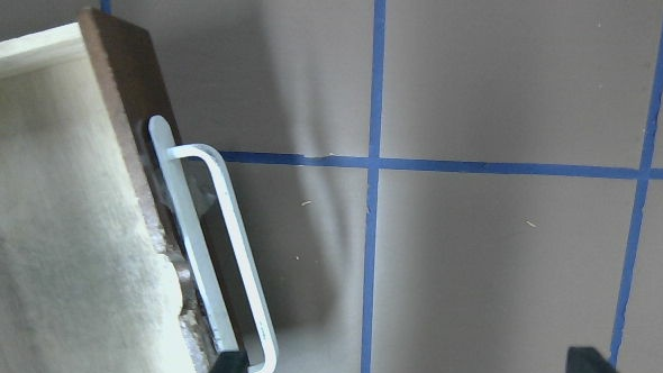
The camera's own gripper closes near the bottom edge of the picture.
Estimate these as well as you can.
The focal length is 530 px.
what's the side-to-side gap from the fingers to the handle located at (169, 152)
Measure in cm. Answer: The side offset from the fingertips to the handle located at (169, 152) works out to 13.6 cm to the left.
wrist view, how much up or down to line the jaws with the handle located at (169, 152)? Measure in cm. Answer: The gripper-frame vertical offset from the gripper line to the handle located at (169, 152) comes out to 5.3 cm up.
How far does the hand have to reach forward to get level with the handle located at (169, 152)? Measure in cm. Answer: Ignoring sideways offset, the handle located at (169, 152) is ahead of the fingertips along the tool axis by 17.1 cm.
